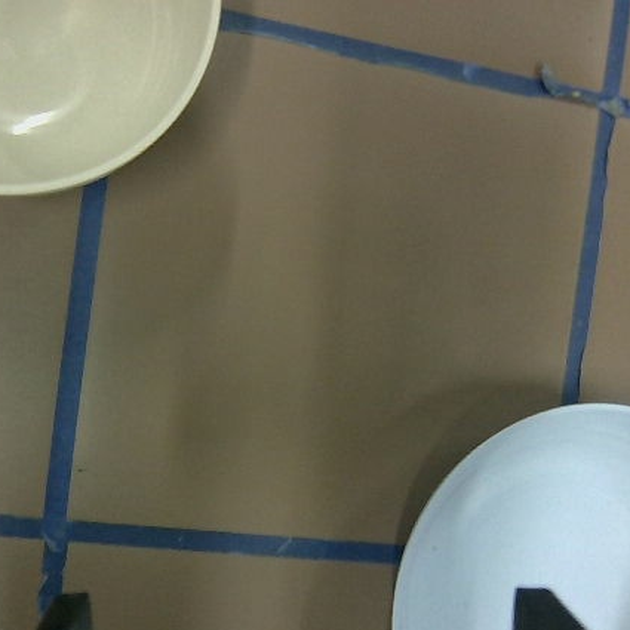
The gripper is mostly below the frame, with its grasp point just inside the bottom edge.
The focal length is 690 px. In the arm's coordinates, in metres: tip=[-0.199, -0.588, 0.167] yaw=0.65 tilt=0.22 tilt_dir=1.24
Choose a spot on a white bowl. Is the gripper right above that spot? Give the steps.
White bowl: at (0, 97)
Where the gripper would land: (212, 488)
Gap right in the image ≈ -0.087 m
Gap up in the image ≈ 0.169 m
Image right, in the arm's axes = (cos(yaw), sin(yaw)) = (cos(0.65), sin(0.65)) = (0.796, 0.605)
Image up, in the arm's axes = (-sin(yaw), cos(yaw)) = (-0.605, 0.796)
Move = gap right × image right + gap up × image up = -0.087 × (0.796, 0.605) + 0.169 × (-0.605, 0.796) = (-0.171, 0.082) m
Target = tip + move = (-0.199, -0.588) + (-0.171, 0.082) = (-0.370, -0.506) m
Distance to move = √((-0.171)² + 0.082²) = 0.190 m
Lined up (within 0.02 m)? 0.190 ≥ 0.02, so no
